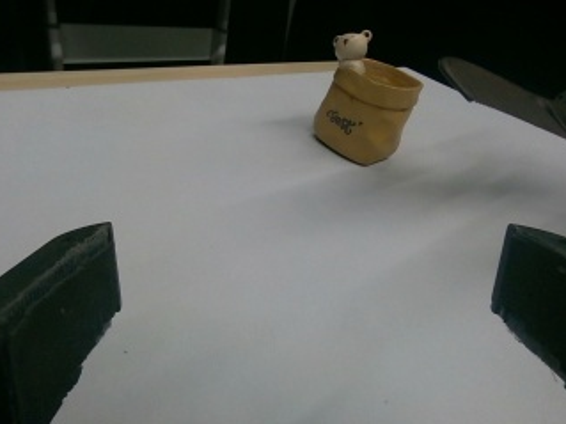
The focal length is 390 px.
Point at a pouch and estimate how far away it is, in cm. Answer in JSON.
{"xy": [369, 102], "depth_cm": 32.8}
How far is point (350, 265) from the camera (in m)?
0.252
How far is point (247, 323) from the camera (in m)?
0.200
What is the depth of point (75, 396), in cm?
15.5
